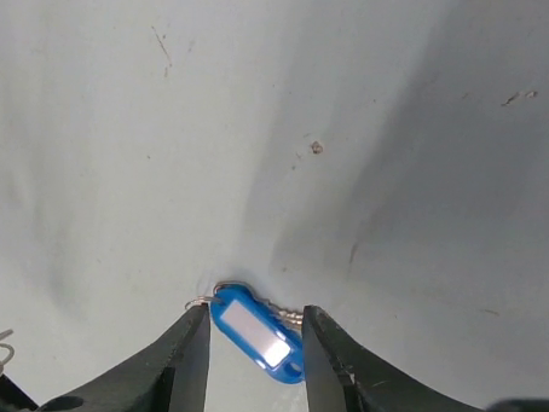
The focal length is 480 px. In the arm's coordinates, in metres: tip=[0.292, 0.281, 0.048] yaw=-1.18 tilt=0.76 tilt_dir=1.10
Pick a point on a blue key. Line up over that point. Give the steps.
Blue key: pixel (244, 319)
Where the gripper would land: (302, 281)
Error right in the picture: about -0.023 m
Error up in the picture: about -0.020 m
Picture right, in the arm's axes = (cos(yaw), sin(yaw)) = (cos(-1.18), sin(-1.18)) = (0.381, -0.925)
Picture up, in the arm's axes = (-sin(yaw), cos(yaw)) = (0.925, 0.381)
Move = error right * picture right + error up * picture up = -0.023 * (0.381, -0.925) + (-0.020) * (0.925, 0.381) = (-0.027, 0.014) m
Target = tip + move = (0.292, 0.281) + (-0.027, 0.014) = (0.265, 0.295) m
Length of the move = sqrt((-0.027)^2 + 0.014^2) = 0.030 m
Lined up before moving (within 0.02 m)? 0.030 >= 0.02, so no
